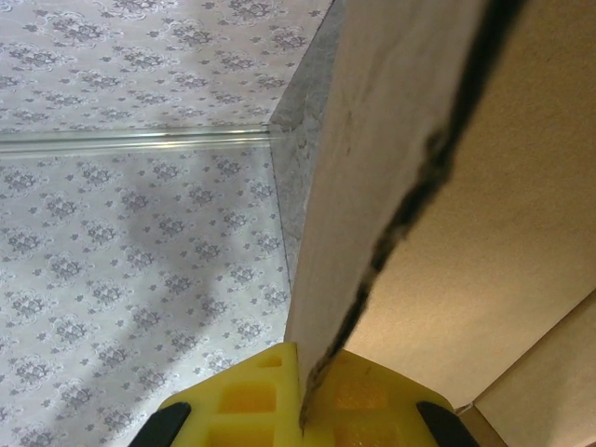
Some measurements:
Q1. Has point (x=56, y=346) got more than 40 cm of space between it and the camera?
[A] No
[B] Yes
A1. [B] Yes

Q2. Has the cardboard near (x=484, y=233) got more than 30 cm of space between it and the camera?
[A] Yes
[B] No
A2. [B] No

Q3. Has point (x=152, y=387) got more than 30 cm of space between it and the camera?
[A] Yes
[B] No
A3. [A] Yes

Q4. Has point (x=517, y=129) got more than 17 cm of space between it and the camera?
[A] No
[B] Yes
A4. [A] No

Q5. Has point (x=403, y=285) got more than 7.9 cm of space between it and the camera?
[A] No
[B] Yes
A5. [B] Yes

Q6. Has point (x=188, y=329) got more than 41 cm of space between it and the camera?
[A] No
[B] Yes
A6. [B] Yes

